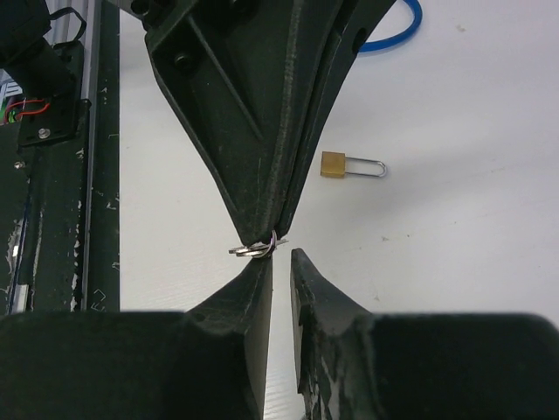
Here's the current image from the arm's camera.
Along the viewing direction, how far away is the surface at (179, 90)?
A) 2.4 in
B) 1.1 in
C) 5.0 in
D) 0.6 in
C
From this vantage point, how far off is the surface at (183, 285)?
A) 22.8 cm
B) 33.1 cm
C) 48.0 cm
B
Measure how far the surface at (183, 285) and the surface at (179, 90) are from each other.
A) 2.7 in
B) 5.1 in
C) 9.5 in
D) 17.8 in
C
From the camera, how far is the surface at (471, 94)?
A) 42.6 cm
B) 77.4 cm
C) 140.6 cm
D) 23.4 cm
A
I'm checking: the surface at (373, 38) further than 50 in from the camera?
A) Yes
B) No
B
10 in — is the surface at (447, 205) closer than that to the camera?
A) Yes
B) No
B
